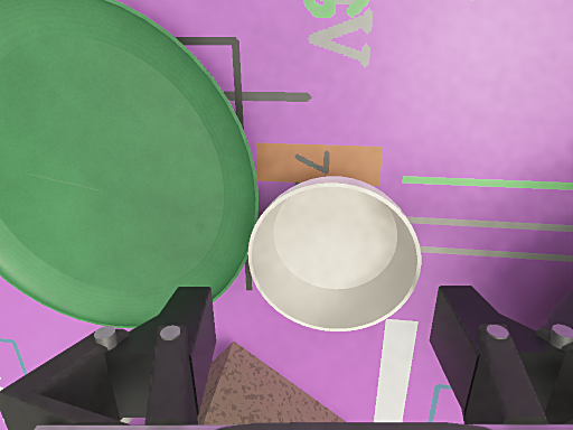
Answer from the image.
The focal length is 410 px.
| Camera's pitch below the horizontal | 64 deg |
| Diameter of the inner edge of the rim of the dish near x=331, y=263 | 56 mm |
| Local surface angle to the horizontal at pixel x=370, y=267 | 0 deg |
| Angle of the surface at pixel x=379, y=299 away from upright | 13 deg |
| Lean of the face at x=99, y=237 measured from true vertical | 90 deg |
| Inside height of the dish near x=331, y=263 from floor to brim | 19 mm |
